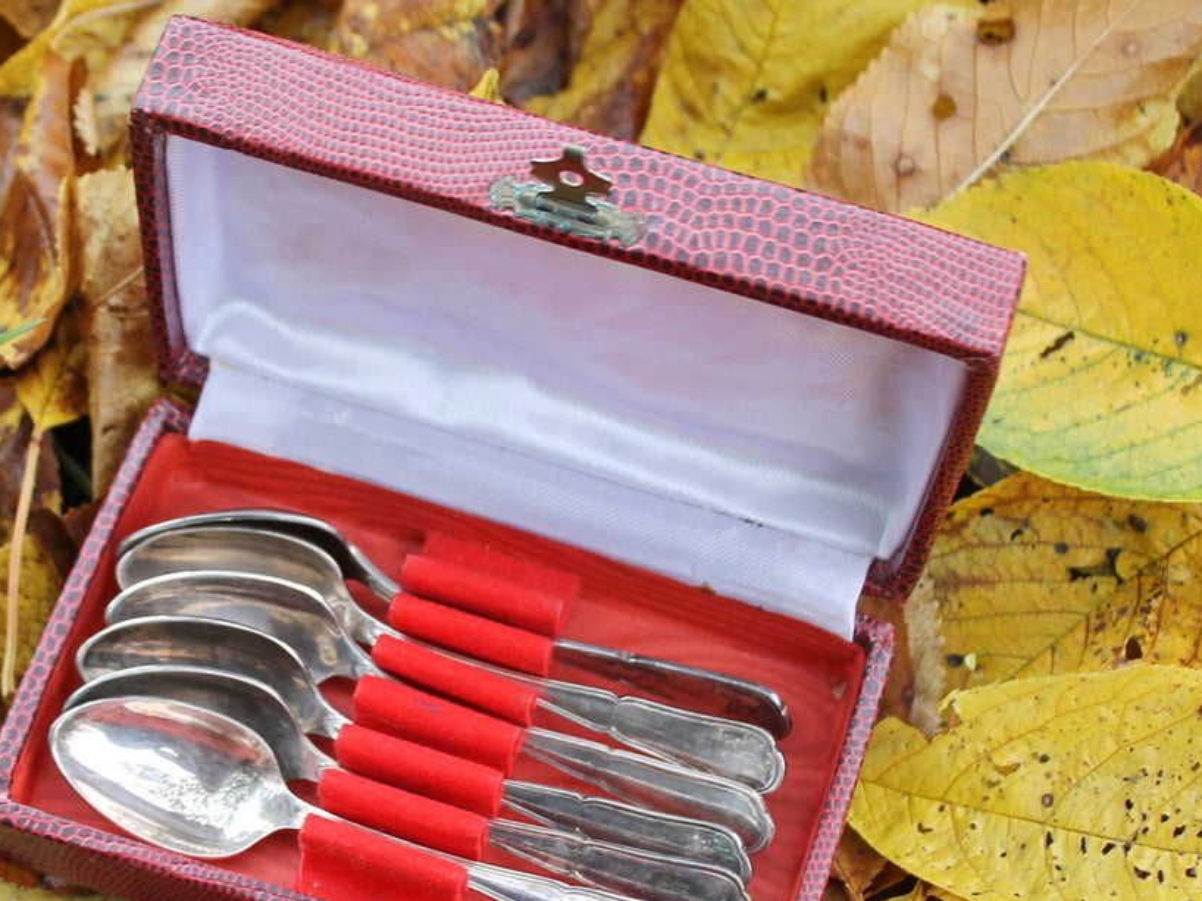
- the brass clasp plate at x=567, y=200 len (centimetres): 2.2
- farther from lens, the silver spoon at x=254, y=801 or the brass clasp plate at x=567, y=200: silver spoon
